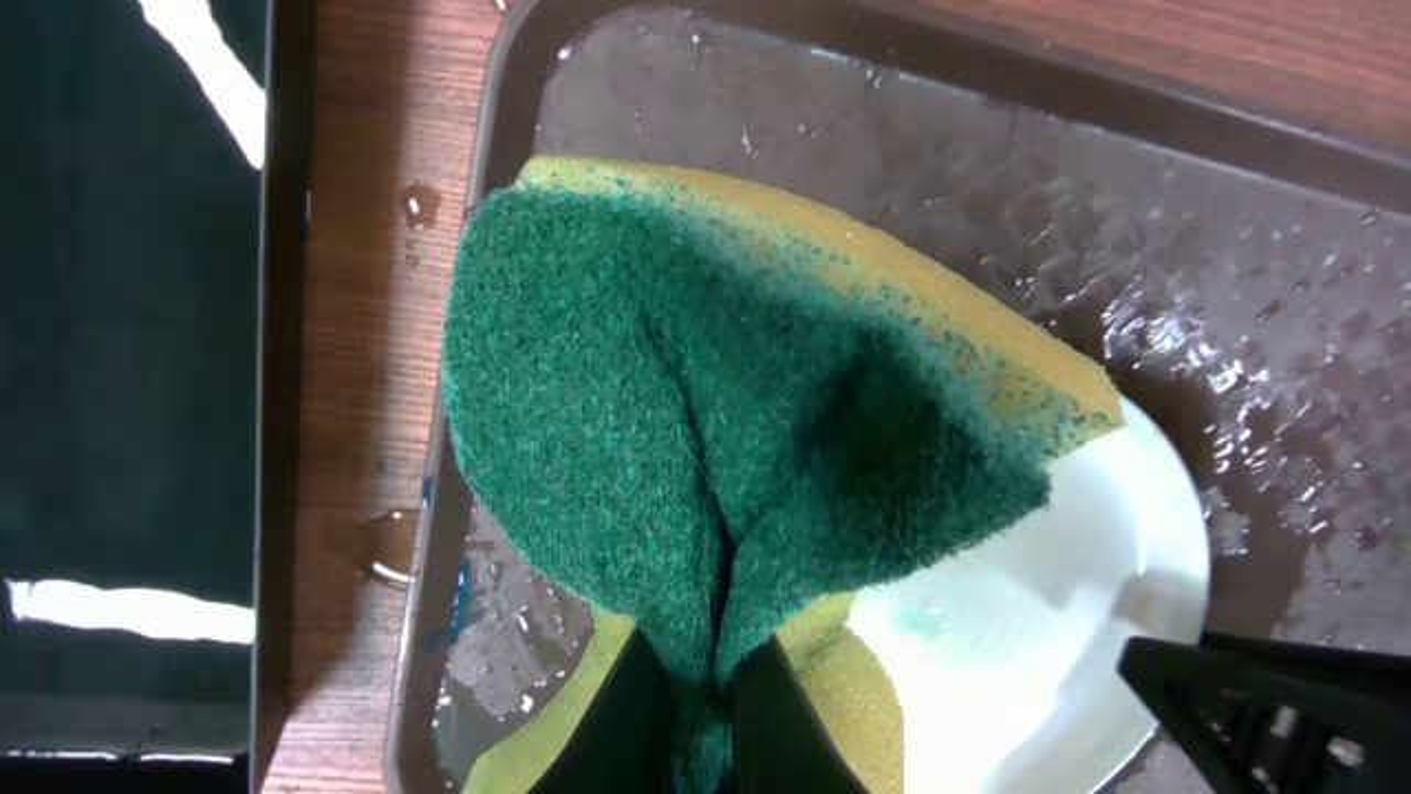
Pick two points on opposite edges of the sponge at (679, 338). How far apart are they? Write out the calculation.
Physical size ≈ 7.0 cm
Edge pixels: (528, 164), (890, 579)
Size in pixels = √((890 - 528)² + (579 - 164)²) = 551 px
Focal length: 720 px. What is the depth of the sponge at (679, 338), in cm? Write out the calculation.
Distance from the camera = focal length · physical size / size in pixels = 720 · 7.0 / 551 = 9.1 cm
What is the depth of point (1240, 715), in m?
0.220
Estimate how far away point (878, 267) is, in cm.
8.9
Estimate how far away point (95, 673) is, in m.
0.223
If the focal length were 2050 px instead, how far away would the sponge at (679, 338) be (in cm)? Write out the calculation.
Distance from the camera = focal length · physical size / size in pixels = 2050 · 7.0 / 551 = 26.0 cm
